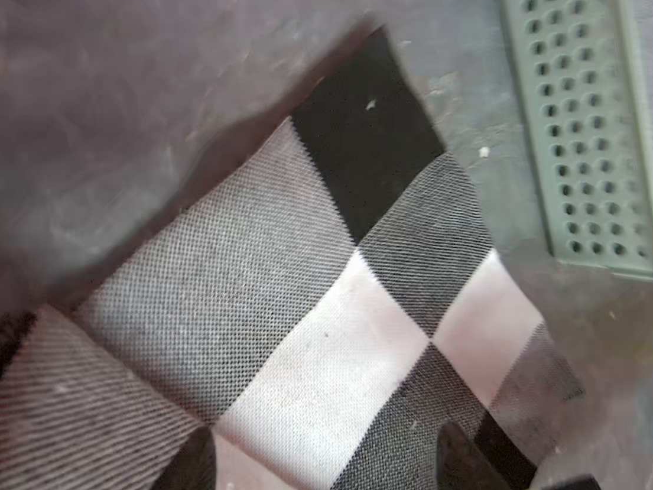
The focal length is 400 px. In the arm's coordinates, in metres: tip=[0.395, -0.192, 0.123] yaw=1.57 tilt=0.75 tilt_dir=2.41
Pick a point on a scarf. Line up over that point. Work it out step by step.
Scarf: at (284, 327)
Going straight down, the gripper lands at: (208, 348)
Offset right in the image ≈ 0.038 m
Offset up in the image ≈ 0.006 m
Image right, in the arm's axes = (cos(yaw), sin(yaw)) = (cos(1.57), sin(1.57)) = (0.001, 1.000)
Image up, in the arm's axes = (-sin(yaw), cos(yaw)) = (-1.000, 0.001)
Move = offset right × image right + offset up × image up = 0.038 × (0.001, 1.000) + 0.006 × (-1.000, 0.001) = (-0.006, 0.038) m
Target = tip + move = (0.395, -0.192) + (-0.006, 0.038) = (0.389, -0.154) m
Distance to move = √((-0.006)² + 0.038²) = 0.038 m
Lined up before moving (within 0.02 m)? 0.038 ≥ 0.02, so no
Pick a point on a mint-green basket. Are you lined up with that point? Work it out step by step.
Mint-green basket: at (562, 81)
Going straight down, the gripper lands at: (208, 348)
Offset right in the image ≈ 0.242 m
Offset up in the image ≈ 0.153 m
Image right, in the arm's axes = (cos(yaw), sin(yaw)) = (cos(1.57), sin(1.57)) = (0.001, 1.000)
Image up, in the arm's axes = (-sin(yaw), cos(yaw)) = (-1.000, 0.001)
Move = offset right × image right + offset up × image up = 0.242 × (0.001, 1.000) + 0.153 × (-1.000, 0.001) = (-0.153, 0.242) m
Target = tip + move = (0.395, -0.192) + (-0.153, 0.242) = (0.242, 0.050) m
Distance to move = √((-0.153)² + 0.242²) = 0.286 m
Lined up (within 0.02 m)? 0.286 ≥ 0.02, so no
